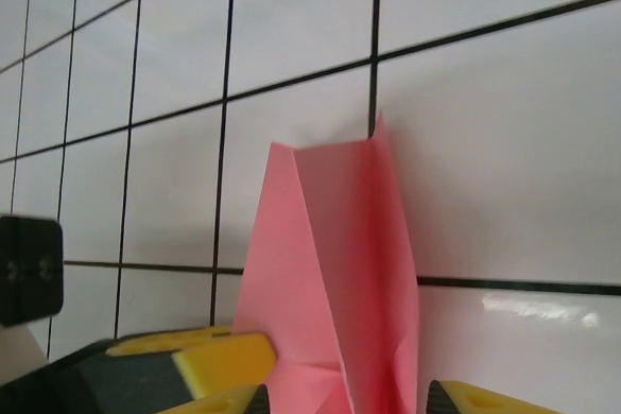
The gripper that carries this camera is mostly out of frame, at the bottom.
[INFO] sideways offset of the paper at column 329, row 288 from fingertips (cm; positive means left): 0.6
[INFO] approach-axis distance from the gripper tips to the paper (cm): 6.1
